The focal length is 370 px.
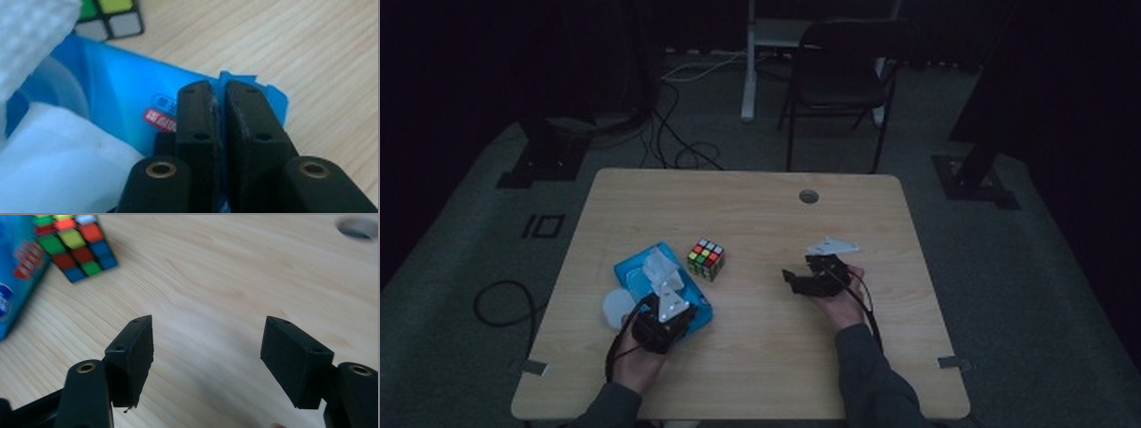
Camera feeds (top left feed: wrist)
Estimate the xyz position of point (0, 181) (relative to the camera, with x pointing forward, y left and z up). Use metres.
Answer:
(0.109, 0.057, -0.023)

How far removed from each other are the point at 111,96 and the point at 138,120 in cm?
1.6

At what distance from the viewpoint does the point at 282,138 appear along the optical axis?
7.9 cm

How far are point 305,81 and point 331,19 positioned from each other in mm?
45

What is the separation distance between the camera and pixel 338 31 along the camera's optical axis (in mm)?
195

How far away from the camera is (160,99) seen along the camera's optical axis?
14.5cm

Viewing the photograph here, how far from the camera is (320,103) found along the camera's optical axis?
0.571ft

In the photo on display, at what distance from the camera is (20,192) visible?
107 millimetres

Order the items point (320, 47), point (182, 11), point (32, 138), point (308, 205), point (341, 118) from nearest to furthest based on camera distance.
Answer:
1. point (308, 205)
2. point (32, 138)
3. point (341, 118)
4. point (320, 47)
5. point (182, 11)

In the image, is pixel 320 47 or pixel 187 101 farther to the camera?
pixel 320 47

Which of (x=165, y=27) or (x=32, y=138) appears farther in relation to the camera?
(x=165, y=27)

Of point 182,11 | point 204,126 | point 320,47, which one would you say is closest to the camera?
point 204,126

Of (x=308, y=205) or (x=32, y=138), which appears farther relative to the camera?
(x=32, y=138)

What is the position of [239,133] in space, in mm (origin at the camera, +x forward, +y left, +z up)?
(86, -12, -6)

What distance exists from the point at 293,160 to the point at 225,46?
0.127 meters

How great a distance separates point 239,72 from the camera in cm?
18.5

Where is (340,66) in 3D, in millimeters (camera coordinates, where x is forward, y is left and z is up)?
(184, -76, 20)

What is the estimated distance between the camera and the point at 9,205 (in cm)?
10.5

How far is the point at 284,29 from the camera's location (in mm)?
198

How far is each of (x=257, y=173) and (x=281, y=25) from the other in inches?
5.45

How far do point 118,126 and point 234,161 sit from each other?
0.064 meters

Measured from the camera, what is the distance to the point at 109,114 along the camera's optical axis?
0.143 metres
